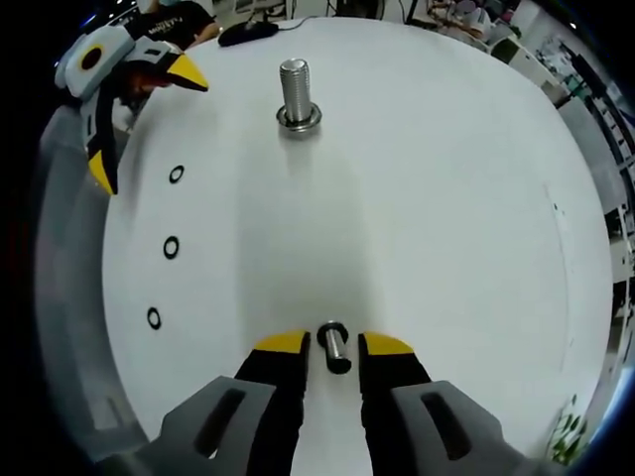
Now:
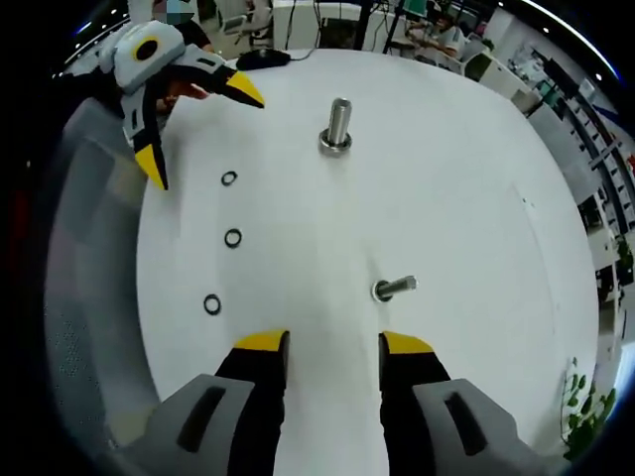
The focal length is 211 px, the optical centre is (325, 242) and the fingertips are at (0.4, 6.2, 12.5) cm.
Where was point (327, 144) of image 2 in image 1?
[285, 123]
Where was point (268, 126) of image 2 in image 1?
[230, 106]
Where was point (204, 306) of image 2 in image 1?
[148, 320]
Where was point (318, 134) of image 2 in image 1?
[277, 112]
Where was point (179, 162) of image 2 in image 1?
[142, 155]
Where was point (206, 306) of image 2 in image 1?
[150, 320]
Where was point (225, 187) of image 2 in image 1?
[173, 185]
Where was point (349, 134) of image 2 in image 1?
[317, 107]
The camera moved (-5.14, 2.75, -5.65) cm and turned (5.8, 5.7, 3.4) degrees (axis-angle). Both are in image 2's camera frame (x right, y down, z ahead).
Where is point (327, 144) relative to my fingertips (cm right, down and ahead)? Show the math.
Same point in image 1: (285, 123)
Lens distortion: significant, but it mostly cancels in the depth
With the camera's turn undone = (285, 123) rotated by (-5.8, -5.7, -3.4) degrees = (259, 150)
Shift in x = 259 − 327 = -68 px
Pixels from centre = 259 − 325 = -66 px
Depth = (focal length × move right − pixels from centre × move ahead) / shift = (211 × (-5.14) − (-66) × (-5.65)) / (-68) = (-1084.54 − 372.9) / (-68) = -1457.44 / (-68) = 21.4 cm
Right of the camera ≈ 0.3 cm
Down from the camera ≈ -10.9 cm
Offset = (right, down, depth) − fingertips = (0.3, -10.9, 21.4) − (0.4, 6.2, 12.5) = (-0.1, -17.1, 8.9) cm
Between the fingers? no
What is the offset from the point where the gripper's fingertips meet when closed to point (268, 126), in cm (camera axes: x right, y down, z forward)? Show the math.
Same point in image 1: (230, 106)
Lens distortion: too large to triangulate
Depth by eye ≈ 23.1 cm
Right of the camera ≈ -7.2 cm
Down from the camera ≈ -14.7 cm
Offset = (right, down, depth) − fingertips = (-7.2, -14.7, 23.1) − (0.4, 6.2, 12.5) = (-7.6, -20.9, 10.6) cm
Between the fingers? no
